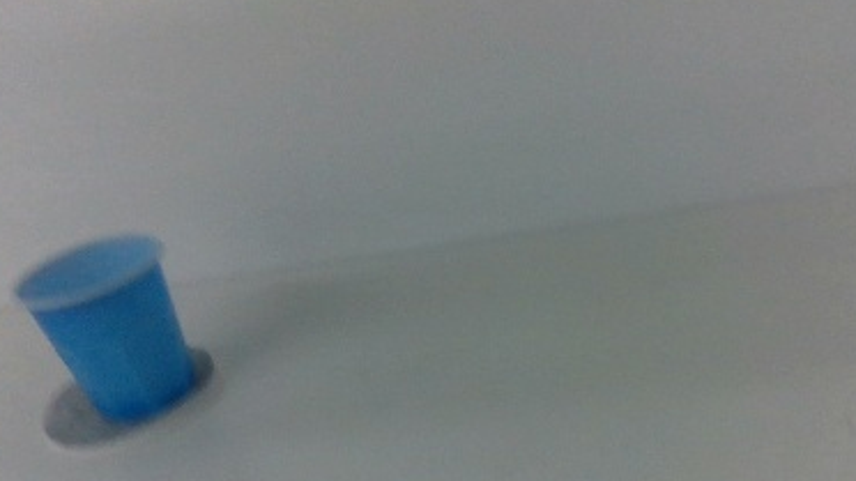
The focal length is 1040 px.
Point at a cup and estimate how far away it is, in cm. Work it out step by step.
Pixel: (146, 376)
Edge pixels: (74, 248), (179, 400)
Size in pixels = sqrt((179 - 74)^2 + (400 - 248)^2) = 185 px
Actual size ≈ 9.5 cm
Distance from the camera = focal length * actual size / size in pixels = 1040 * 9.5 / 185 = 53.4 cm
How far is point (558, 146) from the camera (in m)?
0.617
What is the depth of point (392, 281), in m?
0.634
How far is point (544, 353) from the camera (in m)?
0.522
